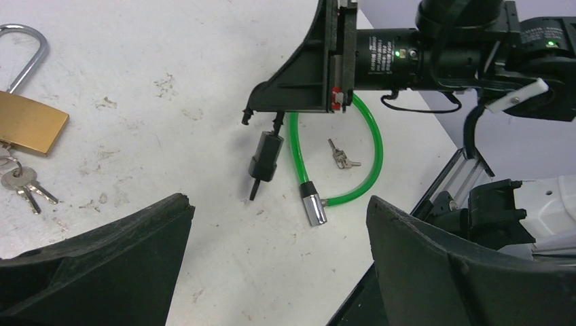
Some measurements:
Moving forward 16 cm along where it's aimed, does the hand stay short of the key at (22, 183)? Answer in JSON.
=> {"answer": false}
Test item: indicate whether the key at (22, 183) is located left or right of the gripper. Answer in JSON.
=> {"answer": "left"}
